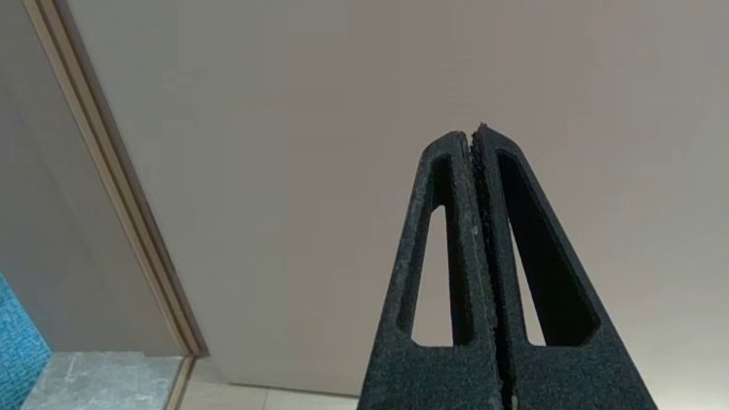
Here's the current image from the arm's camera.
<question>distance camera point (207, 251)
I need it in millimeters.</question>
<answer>It's roughly 822 mm from the lens.</answer>
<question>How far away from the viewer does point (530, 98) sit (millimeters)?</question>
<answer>Somewhere near 587 mm.</answer>
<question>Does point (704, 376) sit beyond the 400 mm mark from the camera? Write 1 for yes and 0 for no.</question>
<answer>1</answer>
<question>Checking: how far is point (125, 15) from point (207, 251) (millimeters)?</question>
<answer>Roughly 311 mm.</answer>
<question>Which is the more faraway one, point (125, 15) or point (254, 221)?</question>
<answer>Point (254, 221) is deeper.</answer>
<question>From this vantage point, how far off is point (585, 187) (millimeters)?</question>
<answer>Roughly 634 mm.</answer>
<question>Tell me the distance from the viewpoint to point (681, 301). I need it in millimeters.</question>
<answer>About 702 mm from the camera.</answer>
